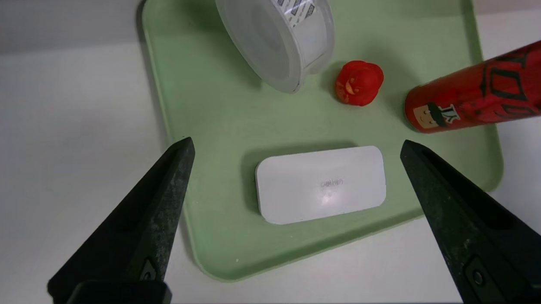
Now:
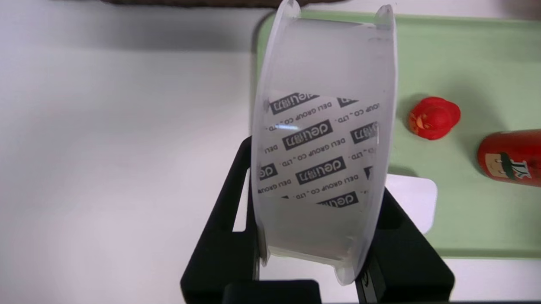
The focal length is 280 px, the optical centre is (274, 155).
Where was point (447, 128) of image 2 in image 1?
[375, 90]
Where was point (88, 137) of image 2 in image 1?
out of view
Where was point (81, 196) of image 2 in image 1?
out of view
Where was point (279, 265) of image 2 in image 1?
[238, 288]
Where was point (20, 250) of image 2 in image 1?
out of view
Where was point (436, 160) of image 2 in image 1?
[370, 126]
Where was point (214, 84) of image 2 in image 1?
[99, 87]
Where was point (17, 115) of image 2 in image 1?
out of view
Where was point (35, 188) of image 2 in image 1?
out of view
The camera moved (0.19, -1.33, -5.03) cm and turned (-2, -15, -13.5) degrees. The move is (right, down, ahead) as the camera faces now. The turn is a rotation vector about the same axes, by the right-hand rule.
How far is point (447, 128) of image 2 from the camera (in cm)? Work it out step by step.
Same point in image 1: (375, 90)
Lens distortion: small
With the camera's turn undone = (375, 90) rotated by (2, 15, 13.5) degrees = (486, 108)
Parallax in x = 486 - 447 = 39 px
Pixels from centre = 486 - 274 = 212 px
Depth = (focal length * move right - pixels from centre * move ahead) / parallax = (280 * 0.19 - 212 * (-5.03)) / 39 = (53.2 - (-1066.36)) / 39 = 1119.56 / 39 = 28.7 cm
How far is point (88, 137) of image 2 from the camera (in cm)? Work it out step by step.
Same point in image 1: out of view, so can't triangulate
Depth: about 31.1 cm
